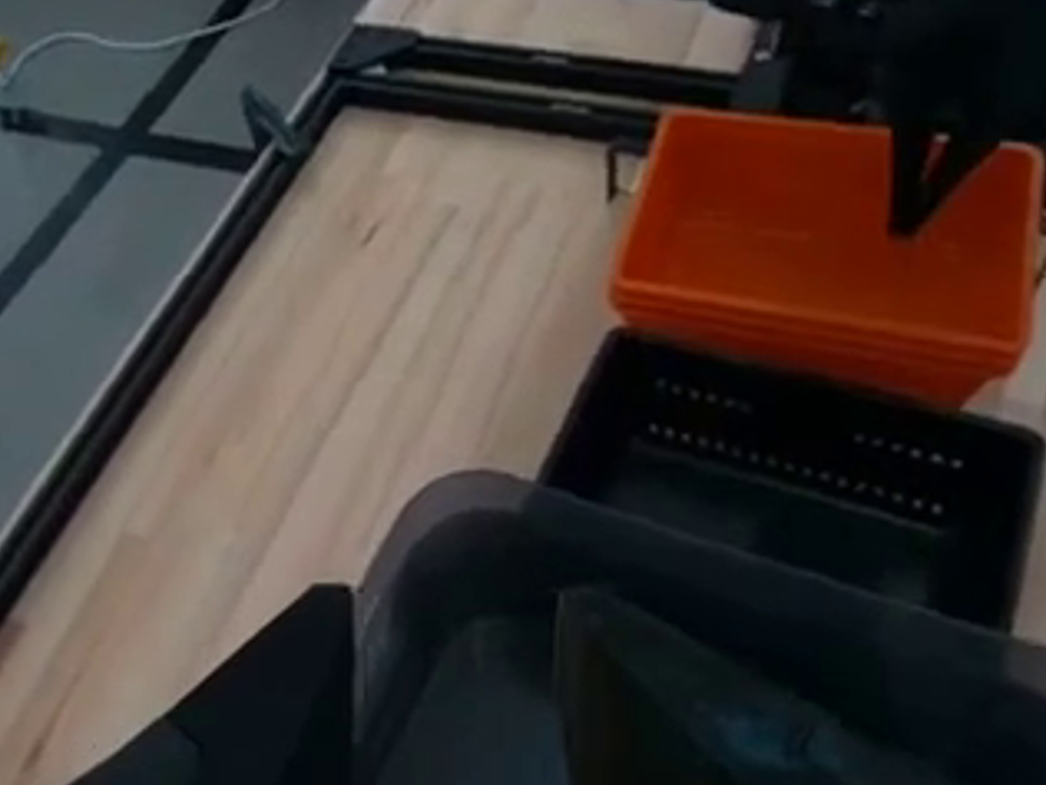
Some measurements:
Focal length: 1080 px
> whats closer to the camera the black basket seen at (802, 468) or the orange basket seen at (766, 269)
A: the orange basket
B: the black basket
B
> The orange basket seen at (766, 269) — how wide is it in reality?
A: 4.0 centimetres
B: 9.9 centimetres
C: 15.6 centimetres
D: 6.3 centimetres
C
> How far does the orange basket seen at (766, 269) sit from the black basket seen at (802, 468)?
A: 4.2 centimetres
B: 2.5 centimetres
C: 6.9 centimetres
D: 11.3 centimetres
D
